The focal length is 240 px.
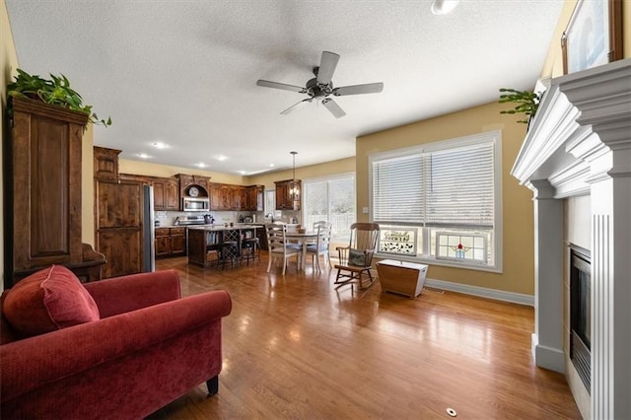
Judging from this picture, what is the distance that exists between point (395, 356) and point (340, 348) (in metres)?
0.46

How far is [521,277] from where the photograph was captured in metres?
3.12

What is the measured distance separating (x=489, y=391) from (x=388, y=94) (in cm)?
297

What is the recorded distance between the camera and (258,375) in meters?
1.78

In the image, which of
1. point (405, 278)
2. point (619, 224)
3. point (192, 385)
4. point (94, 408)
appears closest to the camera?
point (619, 224)

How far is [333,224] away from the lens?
6738mm

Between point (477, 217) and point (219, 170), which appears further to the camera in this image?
point (219, 170)

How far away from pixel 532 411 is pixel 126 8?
3719 mm

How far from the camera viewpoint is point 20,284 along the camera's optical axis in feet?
3.78

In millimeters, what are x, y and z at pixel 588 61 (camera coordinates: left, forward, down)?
(-1458, 1299, -793)

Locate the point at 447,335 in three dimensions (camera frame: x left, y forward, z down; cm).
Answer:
(-127, 234, 121)

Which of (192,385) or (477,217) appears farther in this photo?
(477,217)

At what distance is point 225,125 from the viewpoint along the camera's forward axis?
13.1 feet

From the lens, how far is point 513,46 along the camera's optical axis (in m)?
2.12

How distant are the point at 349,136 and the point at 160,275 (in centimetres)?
379

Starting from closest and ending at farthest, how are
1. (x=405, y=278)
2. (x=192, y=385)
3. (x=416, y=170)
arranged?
(x=192, y=385) < (x=405, y=278) < (x=416, y=170)

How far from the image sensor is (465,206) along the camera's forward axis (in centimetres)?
354

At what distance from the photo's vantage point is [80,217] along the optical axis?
5.47 ft

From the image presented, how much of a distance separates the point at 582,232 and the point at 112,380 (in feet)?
8.32

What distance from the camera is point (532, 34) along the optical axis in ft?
6.47

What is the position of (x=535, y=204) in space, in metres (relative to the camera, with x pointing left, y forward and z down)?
(-1.72, 1.90, -0.04)

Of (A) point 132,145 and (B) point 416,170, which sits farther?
(A) point 132,145

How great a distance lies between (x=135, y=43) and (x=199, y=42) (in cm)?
54
